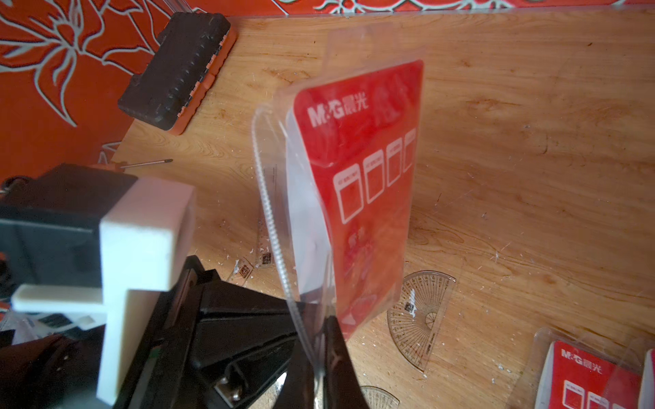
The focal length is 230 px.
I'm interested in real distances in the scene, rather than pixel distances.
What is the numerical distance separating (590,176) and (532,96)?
112mm

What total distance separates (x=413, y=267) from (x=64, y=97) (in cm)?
78.5

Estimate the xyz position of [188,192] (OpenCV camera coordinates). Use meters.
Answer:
(-0.057, -0.003, 0.100)

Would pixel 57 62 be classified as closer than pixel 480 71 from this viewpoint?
No

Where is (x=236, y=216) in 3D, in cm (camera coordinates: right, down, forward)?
(-14.3, 2.8, 39.1)

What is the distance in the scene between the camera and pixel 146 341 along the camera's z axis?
0.349 ft

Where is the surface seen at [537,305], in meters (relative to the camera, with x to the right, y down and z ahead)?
(0.220, 0.101, 0.232)

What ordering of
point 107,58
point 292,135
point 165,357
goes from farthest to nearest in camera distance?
point 107,58
point 165,357
point 292,135

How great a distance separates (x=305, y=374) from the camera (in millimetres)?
67

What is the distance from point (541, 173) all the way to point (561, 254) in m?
0.086

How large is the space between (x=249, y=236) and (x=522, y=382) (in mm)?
359

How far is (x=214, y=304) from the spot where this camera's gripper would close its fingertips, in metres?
0.066

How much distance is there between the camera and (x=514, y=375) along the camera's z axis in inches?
8.75

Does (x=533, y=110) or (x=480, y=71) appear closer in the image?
(x=533, y=110)

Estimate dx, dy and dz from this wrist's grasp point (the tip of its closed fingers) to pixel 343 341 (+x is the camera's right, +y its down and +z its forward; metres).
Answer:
(0.007, -0.004, -0.015)

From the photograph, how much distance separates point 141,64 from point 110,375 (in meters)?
0.773

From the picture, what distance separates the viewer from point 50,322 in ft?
0.334

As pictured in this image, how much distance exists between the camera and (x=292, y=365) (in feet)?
0.230

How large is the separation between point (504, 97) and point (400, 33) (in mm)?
197

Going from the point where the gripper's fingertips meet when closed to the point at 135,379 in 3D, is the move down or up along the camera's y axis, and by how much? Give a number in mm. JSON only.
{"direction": "down", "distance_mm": 22}

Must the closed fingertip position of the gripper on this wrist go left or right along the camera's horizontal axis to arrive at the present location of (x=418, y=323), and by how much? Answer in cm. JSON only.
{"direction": "right", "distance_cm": 11.1}

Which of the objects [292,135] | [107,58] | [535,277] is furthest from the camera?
[107,58]

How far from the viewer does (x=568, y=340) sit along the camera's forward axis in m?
0.217

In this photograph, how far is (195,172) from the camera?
0.458m

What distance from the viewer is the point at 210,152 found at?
0.461 meters

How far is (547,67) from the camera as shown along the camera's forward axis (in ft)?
0.975

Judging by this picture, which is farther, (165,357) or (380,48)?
(380,48)
